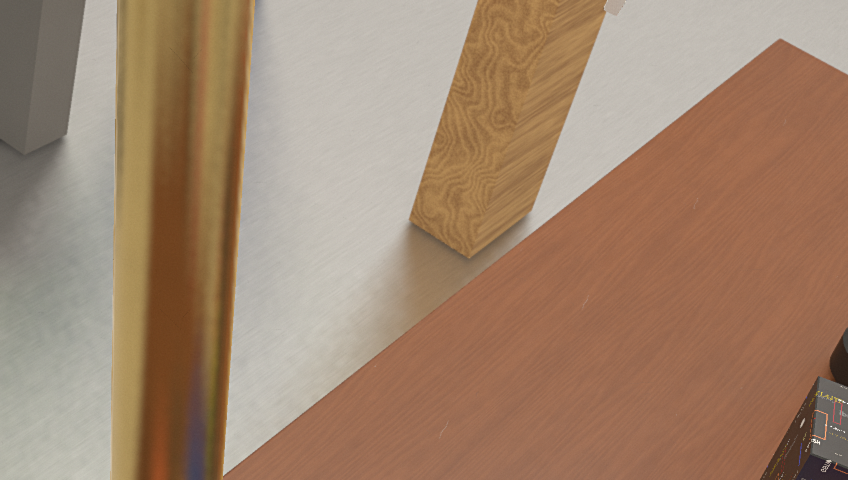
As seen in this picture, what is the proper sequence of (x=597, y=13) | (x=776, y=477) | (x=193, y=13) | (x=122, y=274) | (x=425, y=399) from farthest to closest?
(x=597, y=13), (x=425, y=399), (x=776, y=477), (x=122, y=274), (x=193, y=13)

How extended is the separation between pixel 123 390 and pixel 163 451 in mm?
34

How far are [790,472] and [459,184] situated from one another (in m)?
1.416

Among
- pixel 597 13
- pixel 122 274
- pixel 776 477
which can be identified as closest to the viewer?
pixel 122 274

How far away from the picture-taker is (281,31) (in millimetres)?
2690

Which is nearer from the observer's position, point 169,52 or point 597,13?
point 169,52

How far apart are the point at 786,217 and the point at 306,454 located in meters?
0.583

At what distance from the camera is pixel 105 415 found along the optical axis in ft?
6.220

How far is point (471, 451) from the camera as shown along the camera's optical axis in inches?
42.53

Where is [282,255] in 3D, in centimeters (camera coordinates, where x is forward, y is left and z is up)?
(221.9, 20.2, -2.2)

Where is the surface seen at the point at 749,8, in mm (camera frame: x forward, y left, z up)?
(3230, -676, 481)

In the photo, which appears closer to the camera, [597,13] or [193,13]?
[193,13]

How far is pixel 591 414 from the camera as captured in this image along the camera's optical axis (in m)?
1.142

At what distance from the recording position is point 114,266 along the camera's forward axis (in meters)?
0.657

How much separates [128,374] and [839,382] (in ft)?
2.399

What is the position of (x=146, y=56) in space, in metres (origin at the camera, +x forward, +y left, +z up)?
(0.584, 0.104, 0.069)

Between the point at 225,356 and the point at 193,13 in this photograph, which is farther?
the point at 225,356

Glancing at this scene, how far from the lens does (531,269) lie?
126.0 cm

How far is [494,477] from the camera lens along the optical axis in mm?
1066

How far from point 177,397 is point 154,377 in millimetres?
14

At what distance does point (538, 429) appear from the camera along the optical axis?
3.658 ft

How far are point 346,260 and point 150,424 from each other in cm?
156.8

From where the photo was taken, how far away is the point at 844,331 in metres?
1.252
